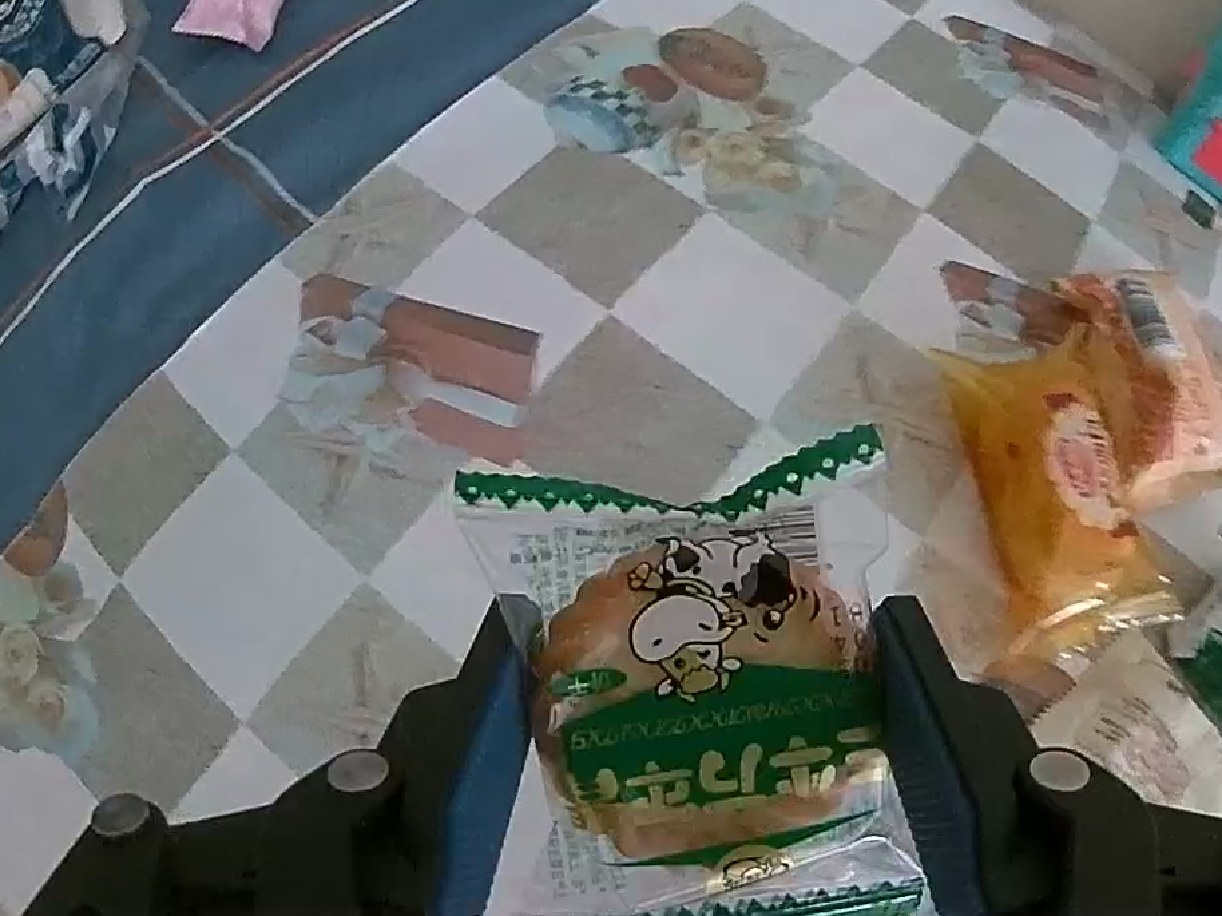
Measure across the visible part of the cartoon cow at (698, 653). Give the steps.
Actual size ≈ 1.4 cm
Edges: (663, 595), (719, 687)
Apparent size = √((719 - 663)² + (687 - 595)²) = 108 px
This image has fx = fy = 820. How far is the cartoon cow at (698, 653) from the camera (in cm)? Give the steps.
Distance = focal length · actual size / apparent size = 820 · 1.4 / 108 = 10.6 cm
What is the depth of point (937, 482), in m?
0.271
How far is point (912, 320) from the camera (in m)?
0.297
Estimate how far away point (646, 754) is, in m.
0.100
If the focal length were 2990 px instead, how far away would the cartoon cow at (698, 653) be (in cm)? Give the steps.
Distance = focal length · actual size / apparent size = 2990 · 1.4 / 108 = 38.8 cm
